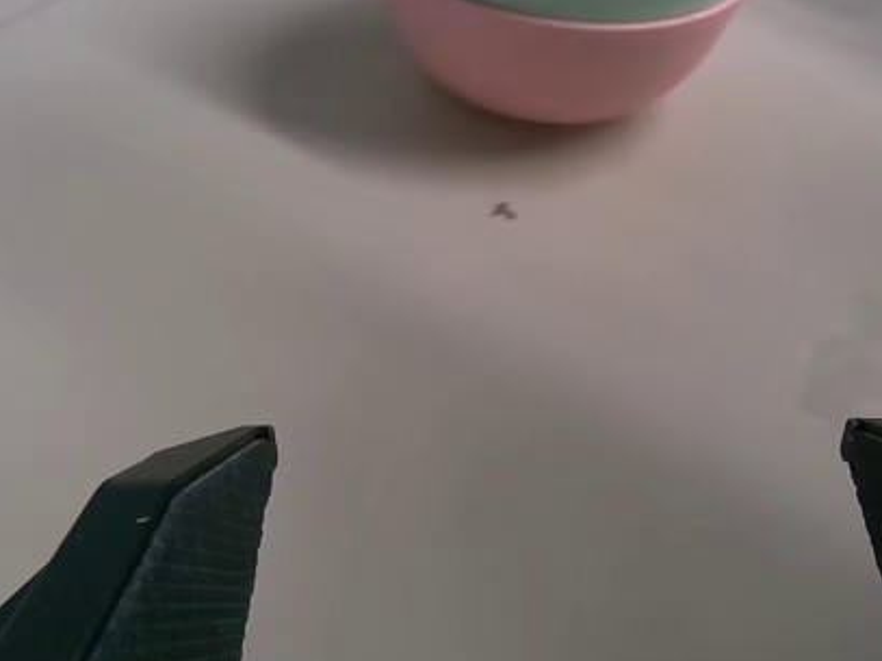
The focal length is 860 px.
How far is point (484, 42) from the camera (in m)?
0.256
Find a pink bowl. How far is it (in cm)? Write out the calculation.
Position in the image: (573, 72)
Opposite edges: (396, 20), (707, 54)
Size in pixels = sqrt((707 - 396)**2 + (54 - 20)**2) = 313 px
Real size ~ 10.2 cm
Depth = focal length * real size / size in pixels = 860 * 10.2 / 313 = 28.0 cm
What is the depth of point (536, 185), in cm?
28.7
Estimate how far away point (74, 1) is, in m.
0.339
